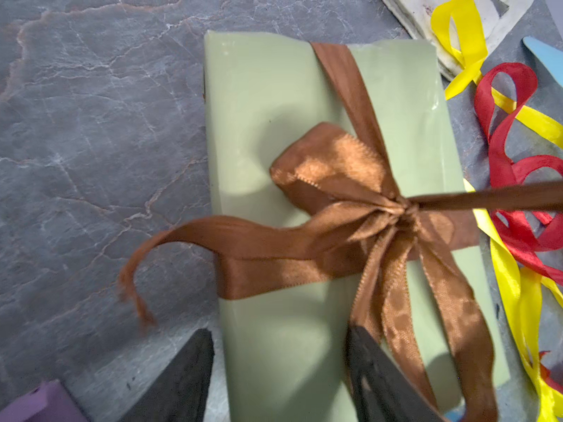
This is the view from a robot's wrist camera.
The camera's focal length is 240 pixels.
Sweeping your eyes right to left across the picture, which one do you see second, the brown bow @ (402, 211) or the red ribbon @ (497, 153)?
the brown bow
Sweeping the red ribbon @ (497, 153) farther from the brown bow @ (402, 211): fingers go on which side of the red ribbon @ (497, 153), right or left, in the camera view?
left
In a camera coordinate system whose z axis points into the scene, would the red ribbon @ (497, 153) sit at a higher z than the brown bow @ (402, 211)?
yes
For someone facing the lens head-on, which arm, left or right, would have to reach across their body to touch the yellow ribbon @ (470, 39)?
right
